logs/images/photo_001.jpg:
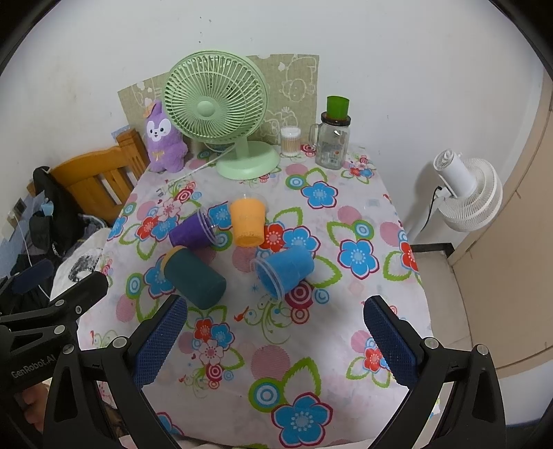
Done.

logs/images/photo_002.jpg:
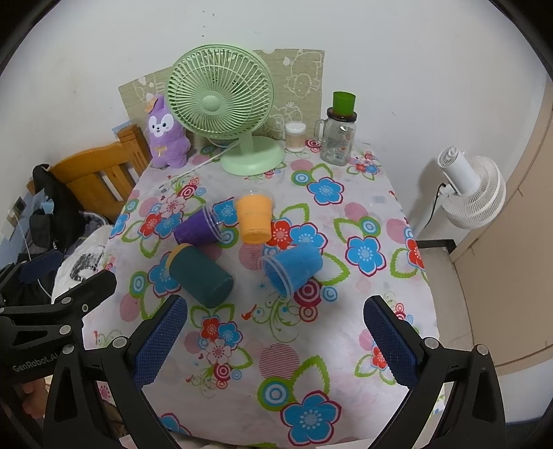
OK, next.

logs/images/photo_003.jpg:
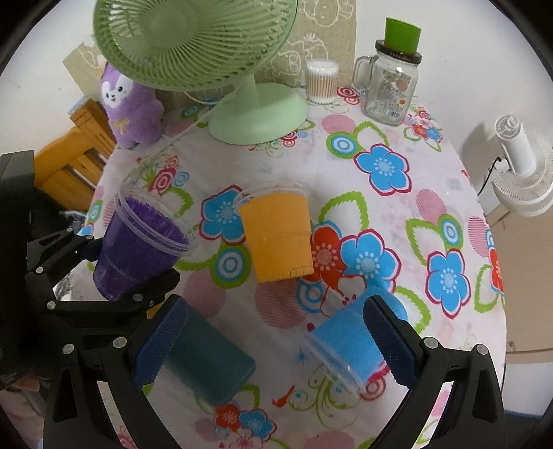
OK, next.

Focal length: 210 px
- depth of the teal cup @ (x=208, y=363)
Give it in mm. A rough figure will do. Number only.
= 148
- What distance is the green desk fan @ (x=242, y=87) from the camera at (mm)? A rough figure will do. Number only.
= 264
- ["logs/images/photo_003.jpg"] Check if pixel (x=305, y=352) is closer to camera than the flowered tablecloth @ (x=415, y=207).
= yes
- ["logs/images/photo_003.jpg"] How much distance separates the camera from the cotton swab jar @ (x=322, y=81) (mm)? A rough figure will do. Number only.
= 282
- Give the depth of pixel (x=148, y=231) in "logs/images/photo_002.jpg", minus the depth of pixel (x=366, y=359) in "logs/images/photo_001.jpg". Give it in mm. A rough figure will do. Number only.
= 165
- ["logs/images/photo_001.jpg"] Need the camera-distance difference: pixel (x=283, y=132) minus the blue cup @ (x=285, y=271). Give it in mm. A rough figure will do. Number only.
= 229
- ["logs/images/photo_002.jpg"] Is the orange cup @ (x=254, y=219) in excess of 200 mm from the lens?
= yes
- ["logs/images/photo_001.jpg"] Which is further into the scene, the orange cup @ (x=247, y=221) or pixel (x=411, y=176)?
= pixel (x=411, y=176)
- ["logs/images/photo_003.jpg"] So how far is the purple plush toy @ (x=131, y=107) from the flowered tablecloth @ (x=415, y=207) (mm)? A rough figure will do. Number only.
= 483
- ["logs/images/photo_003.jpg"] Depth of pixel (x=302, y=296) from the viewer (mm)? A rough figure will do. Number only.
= 211
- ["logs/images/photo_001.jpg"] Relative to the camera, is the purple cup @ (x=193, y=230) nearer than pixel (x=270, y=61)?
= yes
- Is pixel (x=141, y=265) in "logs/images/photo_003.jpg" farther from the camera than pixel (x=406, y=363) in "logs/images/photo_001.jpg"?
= yes
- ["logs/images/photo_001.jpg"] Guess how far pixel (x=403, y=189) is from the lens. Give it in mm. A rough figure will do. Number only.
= 753
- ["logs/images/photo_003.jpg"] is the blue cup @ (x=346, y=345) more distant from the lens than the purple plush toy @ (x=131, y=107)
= no
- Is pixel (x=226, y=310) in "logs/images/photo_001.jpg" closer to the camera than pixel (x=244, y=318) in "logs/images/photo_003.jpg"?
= no
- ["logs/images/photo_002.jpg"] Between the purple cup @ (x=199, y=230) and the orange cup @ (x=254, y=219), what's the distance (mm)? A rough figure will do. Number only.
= 99
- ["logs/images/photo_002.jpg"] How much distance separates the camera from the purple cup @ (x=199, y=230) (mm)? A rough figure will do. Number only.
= 351
